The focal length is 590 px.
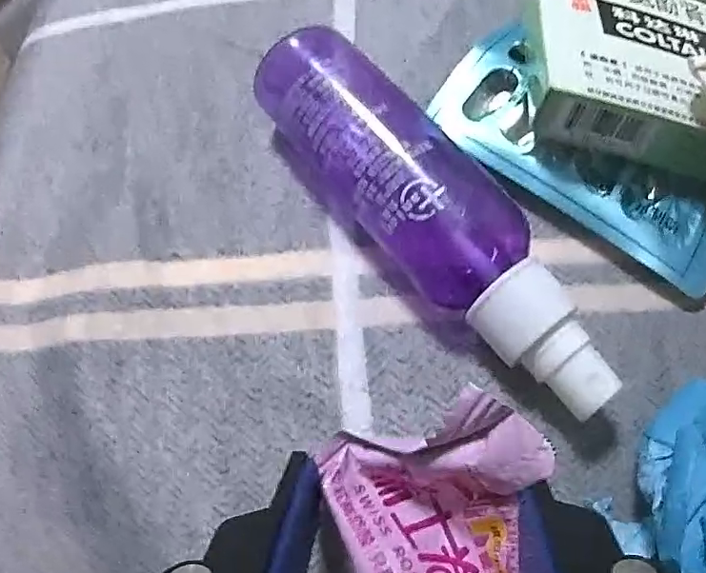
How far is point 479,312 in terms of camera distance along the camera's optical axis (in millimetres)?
132

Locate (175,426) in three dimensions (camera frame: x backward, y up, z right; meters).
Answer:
(-0.142, -0.035, -0.046)

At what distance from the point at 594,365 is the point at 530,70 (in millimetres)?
93

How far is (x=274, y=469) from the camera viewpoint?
0.447 ft

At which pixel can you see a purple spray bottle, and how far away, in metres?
(396, 188), 0.137 metres

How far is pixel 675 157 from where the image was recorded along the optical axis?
145mm

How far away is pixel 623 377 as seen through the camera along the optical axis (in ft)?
0.457

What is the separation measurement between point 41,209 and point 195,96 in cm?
6.3

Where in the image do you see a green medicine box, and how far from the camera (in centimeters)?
[643, 65], 14.2 centimeters

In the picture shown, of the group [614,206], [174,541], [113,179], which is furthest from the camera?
[113,179]

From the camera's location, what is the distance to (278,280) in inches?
6.15

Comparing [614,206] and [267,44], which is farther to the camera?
[267,44]

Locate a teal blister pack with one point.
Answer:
(605, 188)

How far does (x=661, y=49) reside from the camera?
146mm

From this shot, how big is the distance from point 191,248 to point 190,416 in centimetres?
4.7

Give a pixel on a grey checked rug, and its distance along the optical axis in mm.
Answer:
(187, 188), 170 mm

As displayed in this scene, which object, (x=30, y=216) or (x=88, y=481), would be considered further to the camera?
(x=30, y=216)

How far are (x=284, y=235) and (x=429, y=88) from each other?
67 millimetres

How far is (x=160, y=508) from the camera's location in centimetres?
13.3

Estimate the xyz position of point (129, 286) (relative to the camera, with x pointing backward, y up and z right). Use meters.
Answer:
(-0.158, 0.001, -0.064)

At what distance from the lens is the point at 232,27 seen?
0.197 meters
